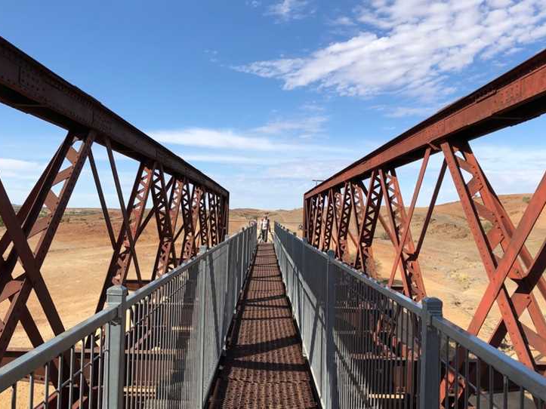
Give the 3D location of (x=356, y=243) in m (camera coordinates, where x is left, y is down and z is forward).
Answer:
(-2.35, 1.09, 12.35)

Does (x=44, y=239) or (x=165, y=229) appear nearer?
(x=44, y=239)

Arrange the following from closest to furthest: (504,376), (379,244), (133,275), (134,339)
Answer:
1. (504,376)
2. (134,339)
3. (133,275)
4. (379,244)

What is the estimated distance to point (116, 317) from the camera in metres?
2.26

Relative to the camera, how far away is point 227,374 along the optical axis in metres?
6.49

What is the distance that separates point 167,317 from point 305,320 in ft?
13.8

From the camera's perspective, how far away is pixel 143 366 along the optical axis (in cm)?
290

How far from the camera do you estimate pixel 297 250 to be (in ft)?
29.2

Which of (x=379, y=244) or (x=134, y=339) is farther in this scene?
(x=379, y=244)

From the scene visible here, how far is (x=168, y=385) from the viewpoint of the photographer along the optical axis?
3404 millimetres

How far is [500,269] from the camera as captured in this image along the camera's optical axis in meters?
4.66

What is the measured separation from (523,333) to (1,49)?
5.90 metres

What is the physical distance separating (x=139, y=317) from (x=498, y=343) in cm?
420

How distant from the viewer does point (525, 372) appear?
1.46m

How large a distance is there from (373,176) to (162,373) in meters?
8.10

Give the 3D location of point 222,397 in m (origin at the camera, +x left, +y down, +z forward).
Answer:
(0.66, 2.52, 5.71)

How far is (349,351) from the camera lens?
4140 mm

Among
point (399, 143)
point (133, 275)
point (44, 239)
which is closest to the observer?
point (44, 239)

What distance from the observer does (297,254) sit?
890 cm

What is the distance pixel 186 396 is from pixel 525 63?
467cm

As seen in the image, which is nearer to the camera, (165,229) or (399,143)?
(399,143)

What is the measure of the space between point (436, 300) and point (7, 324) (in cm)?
391

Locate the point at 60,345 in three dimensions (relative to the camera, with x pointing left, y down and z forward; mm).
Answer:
(811, 538, 1669)
